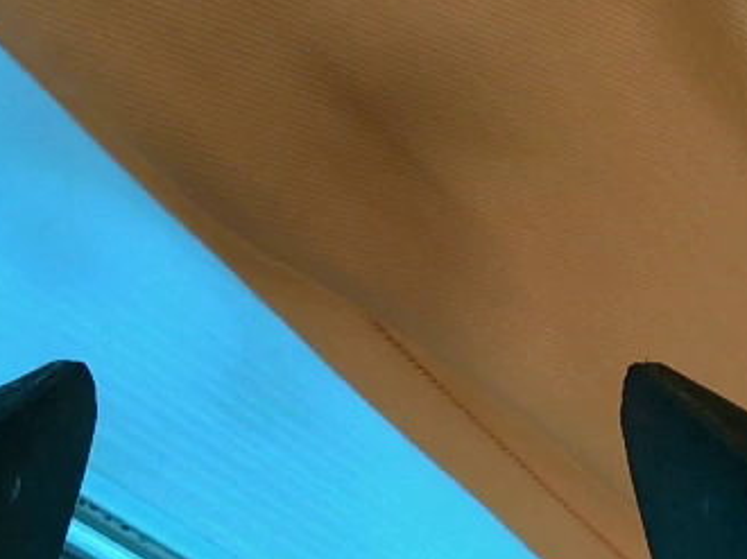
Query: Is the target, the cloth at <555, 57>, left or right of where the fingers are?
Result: right
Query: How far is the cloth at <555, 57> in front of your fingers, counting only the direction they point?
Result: 2.9 inches
